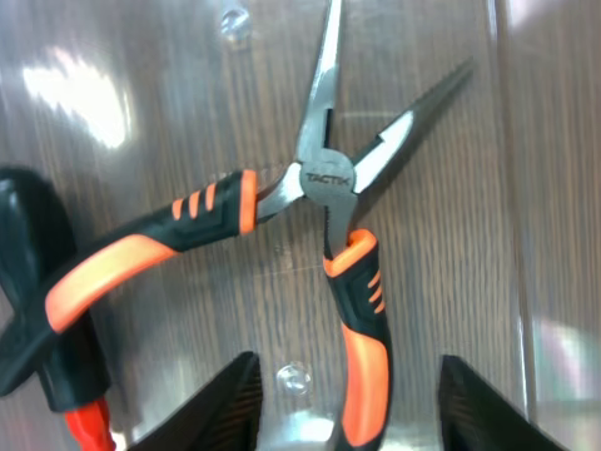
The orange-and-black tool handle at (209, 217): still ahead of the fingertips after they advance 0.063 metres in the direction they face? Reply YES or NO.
NO.

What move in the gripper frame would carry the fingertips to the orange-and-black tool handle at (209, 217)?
Left: 3.7 centimetres, up: 2.8 centimetres, forward: 2.6 centimetres.

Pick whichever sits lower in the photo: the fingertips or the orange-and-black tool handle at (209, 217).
The fingertips.

